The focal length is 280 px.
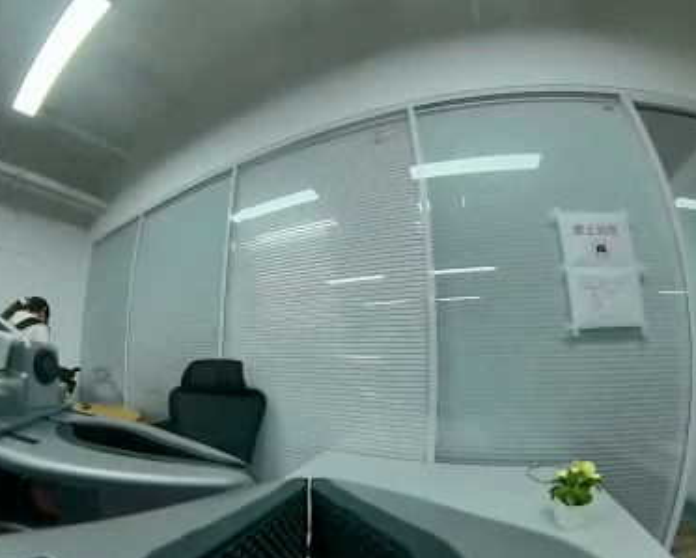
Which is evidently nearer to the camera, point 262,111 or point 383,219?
point 383,219

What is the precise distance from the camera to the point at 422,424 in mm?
974

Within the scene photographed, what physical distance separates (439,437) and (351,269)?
2.560 feet

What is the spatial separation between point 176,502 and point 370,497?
71mm

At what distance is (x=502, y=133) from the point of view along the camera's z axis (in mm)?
1194

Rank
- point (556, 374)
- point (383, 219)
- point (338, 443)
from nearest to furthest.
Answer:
point (556, 374)
point (338, 443)
point (383, 219)

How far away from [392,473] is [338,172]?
1348 millimetres

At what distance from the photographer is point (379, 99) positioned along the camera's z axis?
1461mm

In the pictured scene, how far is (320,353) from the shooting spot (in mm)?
1191

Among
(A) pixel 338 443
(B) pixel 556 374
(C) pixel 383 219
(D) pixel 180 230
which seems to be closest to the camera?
(B) pixel 556 374

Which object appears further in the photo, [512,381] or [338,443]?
[338,443]

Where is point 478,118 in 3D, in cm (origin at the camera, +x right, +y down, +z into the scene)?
(62.2, -77.3, 125.4)

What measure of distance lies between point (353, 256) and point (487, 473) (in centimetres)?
99.9

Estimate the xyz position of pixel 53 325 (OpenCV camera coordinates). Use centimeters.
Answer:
(-281.0, 31.2, 184.2)

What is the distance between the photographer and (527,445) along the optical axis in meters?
0.836

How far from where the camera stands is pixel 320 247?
4.381 ft

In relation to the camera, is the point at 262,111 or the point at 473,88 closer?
the point at 473,88

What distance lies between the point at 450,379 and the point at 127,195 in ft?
9.963

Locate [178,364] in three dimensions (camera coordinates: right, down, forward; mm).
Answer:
(-1027, 494, 1460)

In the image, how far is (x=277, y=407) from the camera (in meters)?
1.188

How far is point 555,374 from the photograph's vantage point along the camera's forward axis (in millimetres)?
880

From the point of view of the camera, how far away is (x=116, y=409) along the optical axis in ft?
5.011

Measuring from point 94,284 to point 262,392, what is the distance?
2.337 meters
